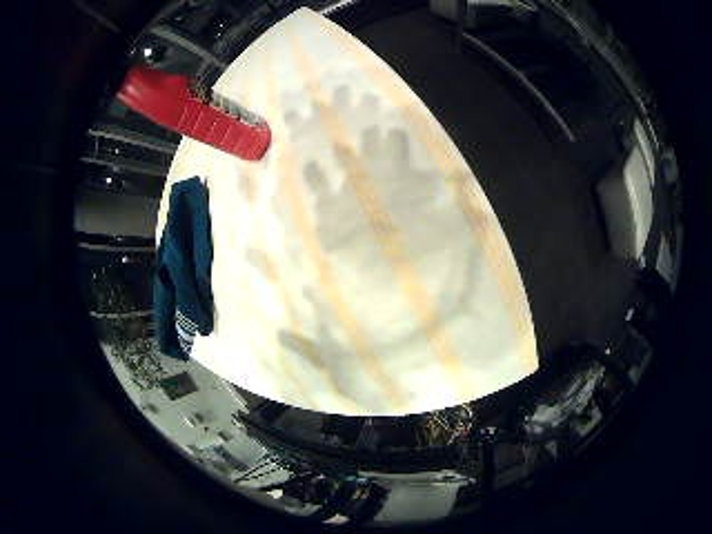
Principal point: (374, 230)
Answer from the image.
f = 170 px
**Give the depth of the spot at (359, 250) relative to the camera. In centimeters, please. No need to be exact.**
It's 13 centimeters away.

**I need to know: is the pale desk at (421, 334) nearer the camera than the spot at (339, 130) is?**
Yes.

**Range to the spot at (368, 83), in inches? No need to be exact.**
The spot at (368, 83) sits about 6 inches away.

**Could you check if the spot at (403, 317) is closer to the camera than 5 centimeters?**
No.

